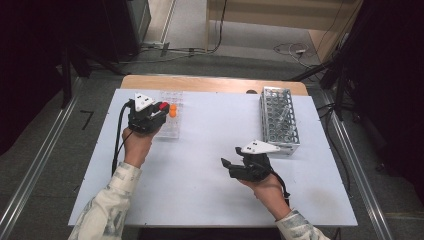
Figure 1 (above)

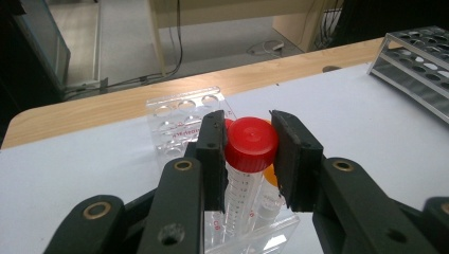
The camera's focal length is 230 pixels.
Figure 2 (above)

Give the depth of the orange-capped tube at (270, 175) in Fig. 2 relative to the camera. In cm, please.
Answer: 10.4cm
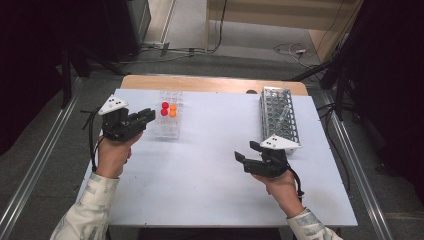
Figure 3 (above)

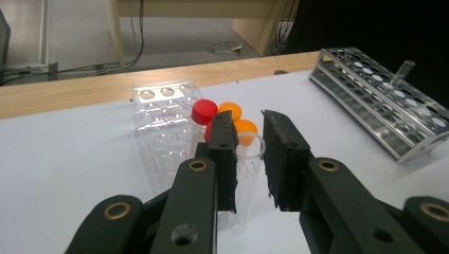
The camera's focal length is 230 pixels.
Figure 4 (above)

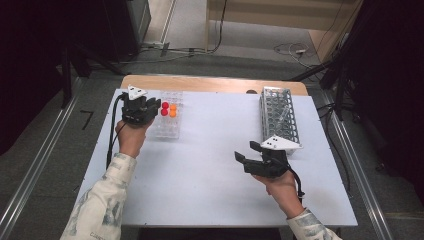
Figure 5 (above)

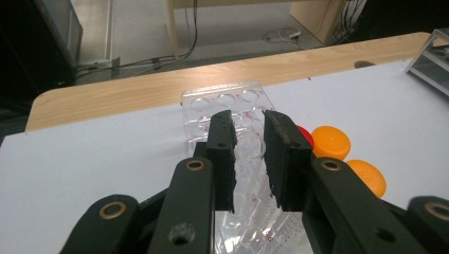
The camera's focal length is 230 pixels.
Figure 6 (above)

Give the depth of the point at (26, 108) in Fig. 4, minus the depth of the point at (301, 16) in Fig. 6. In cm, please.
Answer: -165.3cm
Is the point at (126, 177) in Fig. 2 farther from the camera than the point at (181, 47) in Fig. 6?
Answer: No
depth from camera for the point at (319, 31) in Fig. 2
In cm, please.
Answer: 170.2cm
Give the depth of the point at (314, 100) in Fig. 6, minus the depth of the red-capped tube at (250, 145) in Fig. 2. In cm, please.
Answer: 22.8cm
